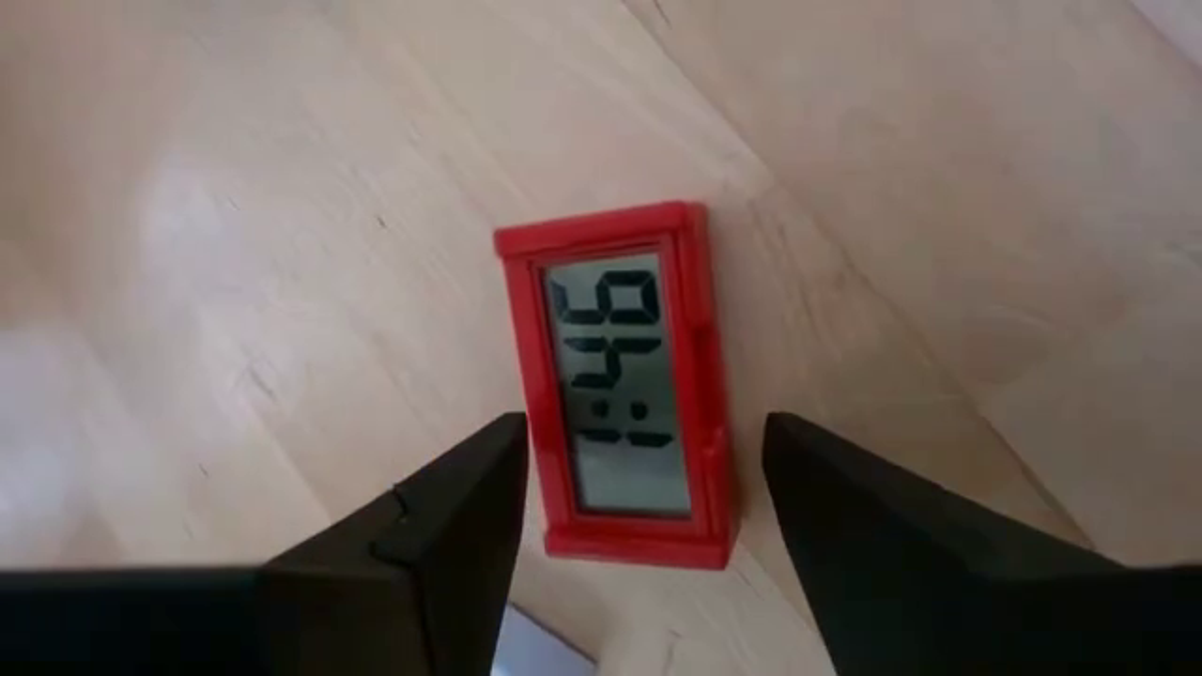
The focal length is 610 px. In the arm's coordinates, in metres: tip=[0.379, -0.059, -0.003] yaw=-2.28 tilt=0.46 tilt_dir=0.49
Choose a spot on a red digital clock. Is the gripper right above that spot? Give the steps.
Red digital clock: pixel (620, 385)
Going straight down, the gripper lands at: (657, 436)
Error right in the picture ≈ -0.005 m
Error up in the picture ≈ 0.010 m
Picture right, in the arm's axes = (cos(yaw), sin(yaw)) = (cos(-2.28), sin(-2.28)) = (-0.651, -0.759)
Picture up, in the arm's axes = (-sin(yaw), cos(yaw)) = (0.759, -0.651)
Move = error right × picture right + error up × picture up = -0.005 × (-0.651, -0.759) + 0.010 × (0.759, -0.651) = (0.011, -0.003) m
Target = tip + move = (0.379, -0.059) + (0.011, -0.003) = (0.390, -0.062) m
Length of the move = √(0.011² + (-0.003)²) = 0.011 m
Lined up (within 0.02 m)? 0.011 < 0.02, so yes
